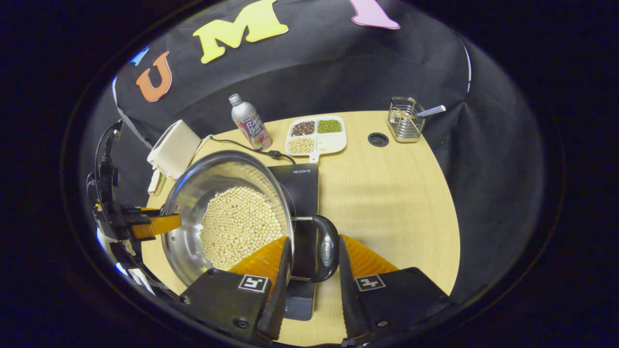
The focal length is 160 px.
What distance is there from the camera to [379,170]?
12.17 inches

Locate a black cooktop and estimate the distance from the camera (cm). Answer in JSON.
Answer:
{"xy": [302, 186], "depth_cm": 28.0}

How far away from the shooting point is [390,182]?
28.8 centimetres

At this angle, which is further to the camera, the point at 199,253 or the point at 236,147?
the point at 236,147

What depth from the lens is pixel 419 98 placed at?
0.428 metres

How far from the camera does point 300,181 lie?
28.7 cm

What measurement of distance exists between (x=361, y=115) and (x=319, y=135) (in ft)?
0.535

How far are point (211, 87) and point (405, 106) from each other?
26.59 inches

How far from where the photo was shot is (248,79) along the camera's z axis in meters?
0.425

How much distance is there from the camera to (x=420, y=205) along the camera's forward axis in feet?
0.802

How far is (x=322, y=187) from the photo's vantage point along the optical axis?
1.045 feet

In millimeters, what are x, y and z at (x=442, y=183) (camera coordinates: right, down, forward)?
(290, 15, 252)

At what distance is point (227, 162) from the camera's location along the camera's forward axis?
0.697 feet

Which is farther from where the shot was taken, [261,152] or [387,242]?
[261,152]

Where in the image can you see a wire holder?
[405, 119]

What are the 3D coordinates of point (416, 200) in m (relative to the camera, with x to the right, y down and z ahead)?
(0.207, 0.052, 0.252)

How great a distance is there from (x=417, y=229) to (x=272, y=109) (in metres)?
0.641

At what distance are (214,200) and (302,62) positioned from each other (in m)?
0.517

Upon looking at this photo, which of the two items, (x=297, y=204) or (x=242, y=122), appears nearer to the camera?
(x=297, y=204)
